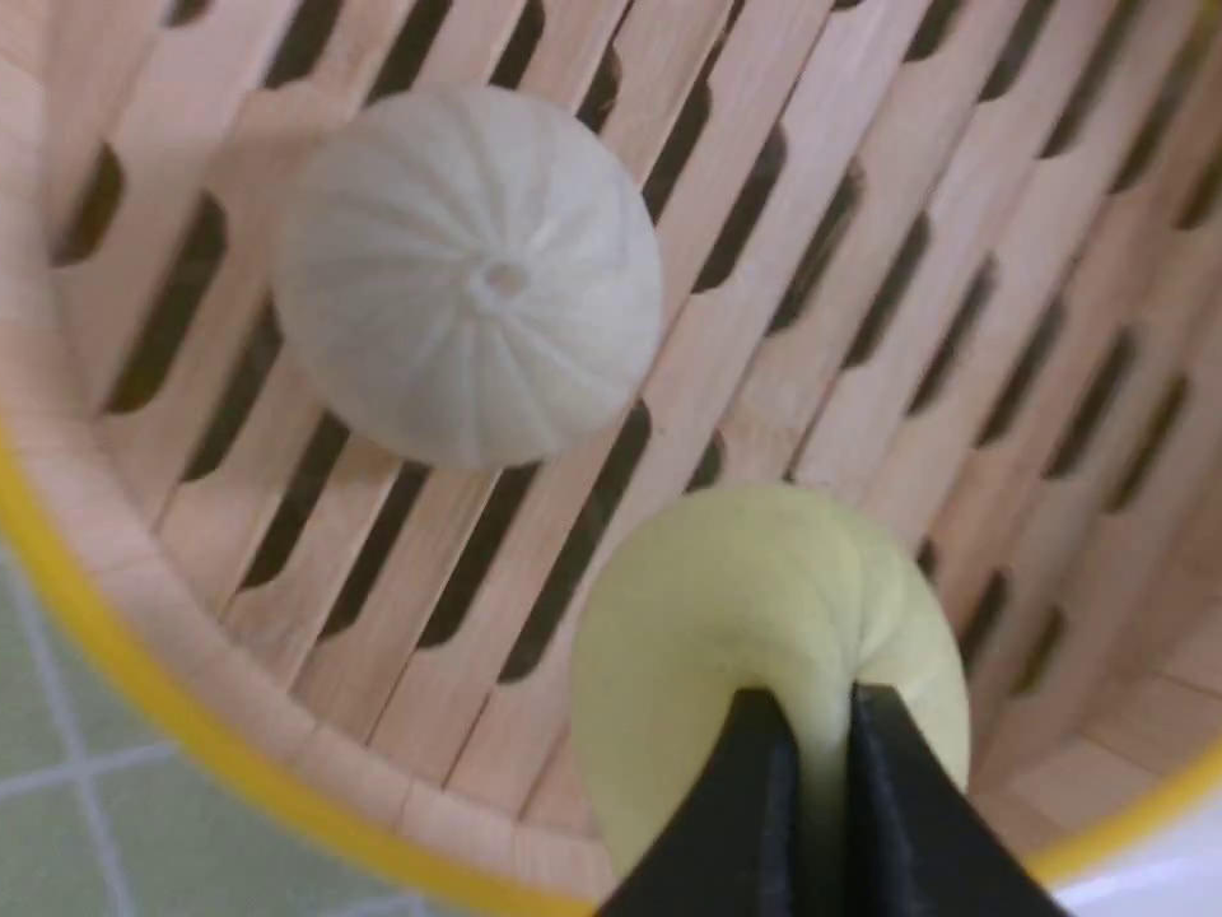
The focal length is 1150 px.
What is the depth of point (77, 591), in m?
0.134
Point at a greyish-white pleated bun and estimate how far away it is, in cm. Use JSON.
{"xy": [470, 274], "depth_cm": 14.6}
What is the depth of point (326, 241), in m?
0.145
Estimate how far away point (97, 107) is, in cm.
16.1
